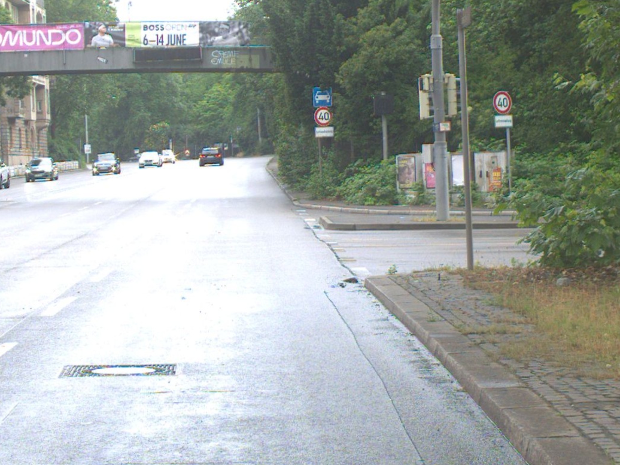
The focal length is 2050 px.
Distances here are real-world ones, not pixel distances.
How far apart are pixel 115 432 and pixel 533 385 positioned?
252 centimetres

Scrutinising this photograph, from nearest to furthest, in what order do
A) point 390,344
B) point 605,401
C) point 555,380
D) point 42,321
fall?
1. point 605,401
2. point 555,380
3. point 390,344
4. point 42,321

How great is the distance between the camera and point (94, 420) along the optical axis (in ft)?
39.4

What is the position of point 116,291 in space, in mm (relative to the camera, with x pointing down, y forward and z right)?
(683, 23737, -2236)

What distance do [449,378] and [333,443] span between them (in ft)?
9.94

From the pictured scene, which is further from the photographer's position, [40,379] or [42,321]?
[42,321]

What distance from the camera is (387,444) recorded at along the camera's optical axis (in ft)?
35.9

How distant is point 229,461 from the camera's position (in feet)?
33.7

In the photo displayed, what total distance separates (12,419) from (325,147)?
5890 cm

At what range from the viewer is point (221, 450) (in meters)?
10.7

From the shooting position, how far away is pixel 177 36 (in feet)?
244

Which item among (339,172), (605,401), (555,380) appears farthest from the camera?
(339,172)

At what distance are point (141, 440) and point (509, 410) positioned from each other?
2.05 m

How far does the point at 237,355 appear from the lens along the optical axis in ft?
52.3

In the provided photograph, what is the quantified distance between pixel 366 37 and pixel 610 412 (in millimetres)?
51545

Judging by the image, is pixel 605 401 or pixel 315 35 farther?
pixel 315 35

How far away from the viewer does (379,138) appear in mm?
62380

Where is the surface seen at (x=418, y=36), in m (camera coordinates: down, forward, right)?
(-5.95, 62.58, 3.30)

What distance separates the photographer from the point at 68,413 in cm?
1224

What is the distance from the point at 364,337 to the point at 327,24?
4624 centimetres

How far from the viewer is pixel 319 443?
11.0 m

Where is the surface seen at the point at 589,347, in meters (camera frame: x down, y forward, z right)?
(0.78, 14.12, 1.90)

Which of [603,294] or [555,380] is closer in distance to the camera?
[555,380]
